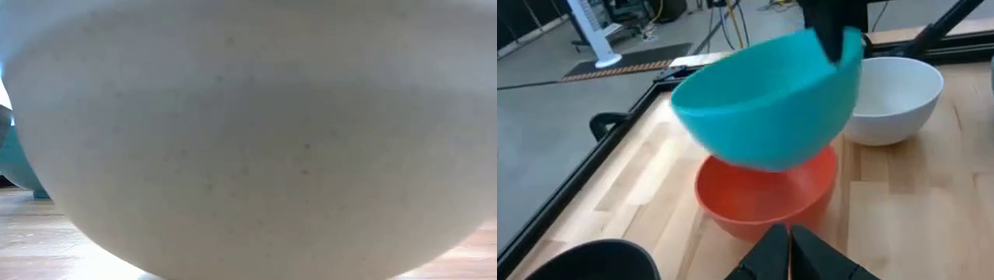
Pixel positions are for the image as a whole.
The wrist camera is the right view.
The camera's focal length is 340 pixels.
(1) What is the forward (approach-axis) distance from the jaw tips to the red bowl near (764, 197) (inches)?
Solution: Roughly 10.8 inches.
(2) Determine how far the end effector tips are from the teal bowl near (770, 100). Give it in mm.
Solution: Estimated at 115 millimeters.
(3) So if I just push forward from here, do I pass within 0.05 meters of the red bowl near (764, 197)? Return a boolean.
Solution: False
